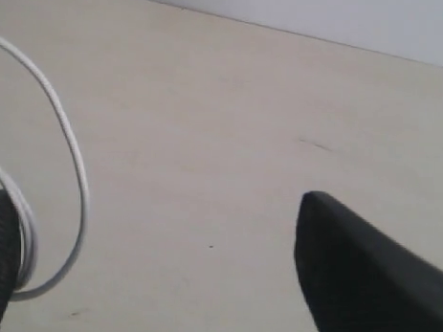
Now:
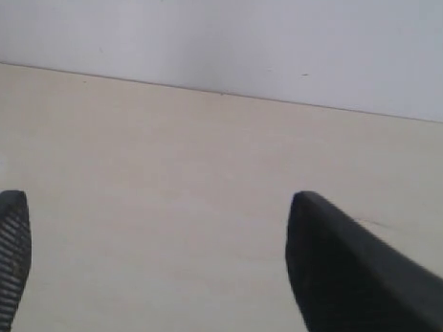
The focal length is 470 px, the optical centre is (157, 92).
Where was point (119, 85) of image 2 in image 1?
out of view
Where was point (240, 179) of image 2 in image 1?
[192, 95]
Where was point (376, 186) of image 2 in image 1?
[322, 111]
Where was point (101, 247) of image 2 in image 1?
[45, 151]
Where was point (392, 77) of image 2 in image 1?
[354, 5]
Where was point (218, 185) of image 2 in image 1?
[169, 99]
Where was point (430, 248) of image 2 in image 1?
[364, 171]
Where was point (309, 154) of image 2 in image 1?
[262, 76]
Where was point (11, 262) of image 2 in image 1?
on the gripper
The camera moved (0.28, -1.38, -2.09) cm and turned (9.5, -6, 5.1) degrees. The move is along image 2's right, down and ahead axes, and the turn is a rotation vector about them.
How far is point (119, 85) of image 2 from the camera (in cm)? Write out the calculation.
Match in image 1: out of view, so can't triangulate
Depth ≈ 63.6 cm
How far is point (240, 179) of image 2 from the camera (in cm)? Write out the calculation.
Match in image 1: (192, 95)
Lens distortion: small
With the camera's turn undone = (192, 95) rotated by (-9.5, 6, -5.1) degrees = (247, 169)
Shift in y = 169 − 179 = -10 px
Pixels from centre = 169 − 92 = 77 px
Depth = (focal length × move down − pixels from centre × move ahead) ÷ shift = (470 × (-1.38) − 77 × (-2.09)) ÷ (-10) = (-648.6 − (-160.93)) ÷ (-10) = -487.67 ÷ (-10) = 48.8 cm
